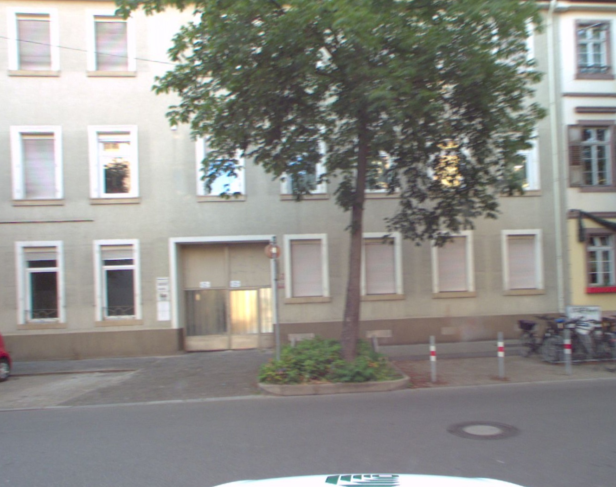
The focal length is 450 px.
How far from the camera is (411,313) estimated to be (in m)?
15.0

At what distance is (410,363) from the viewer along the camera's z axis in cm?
1129

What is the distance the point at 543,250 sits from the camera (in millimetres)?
15050

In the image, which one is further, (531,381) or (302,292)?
(302,292)

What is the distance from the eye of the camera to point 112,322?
599 inches

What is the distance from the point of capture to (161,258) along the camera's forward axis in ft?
50.7

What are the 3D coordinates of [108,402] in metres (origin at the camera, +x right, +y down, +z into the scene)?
(-3.70, 2.98, 8.59)

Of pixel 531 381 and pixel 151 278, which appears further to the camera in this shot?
pixel 151 278

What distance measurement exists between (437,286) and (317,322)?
431 centimetres

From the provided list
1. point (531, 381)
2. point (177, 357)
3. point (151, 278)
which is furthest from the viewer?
point (151, 278)

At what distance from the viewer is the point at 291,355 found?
9.06 m

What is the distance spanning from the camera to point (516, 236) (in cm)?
1541

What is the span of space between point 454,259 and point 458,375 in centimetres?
681

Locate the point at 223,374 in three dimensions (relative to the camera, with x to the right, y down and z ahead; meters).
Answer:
(-2.02, 3.19, 10.95)

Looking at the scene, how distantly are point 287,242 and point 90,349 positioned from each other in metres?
7.20

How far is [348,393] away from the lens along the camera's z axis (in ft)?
26.3

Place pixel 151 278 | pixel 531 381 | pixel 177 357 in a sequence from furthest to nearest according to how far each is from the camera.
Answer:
pixel 151 278 > pixel 177 357 > pixel 531 381

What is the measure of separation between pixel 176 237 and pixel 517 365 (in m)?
11.2

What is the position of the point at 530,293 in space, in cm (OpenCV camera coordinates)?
(782, 171, 1492)

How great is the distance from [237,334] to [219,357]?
1.64m

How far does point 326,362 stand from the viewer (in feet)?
29.8

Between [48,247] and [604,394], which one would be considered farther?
[48,247]

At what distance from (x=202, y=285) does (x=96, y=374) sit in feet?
14.8
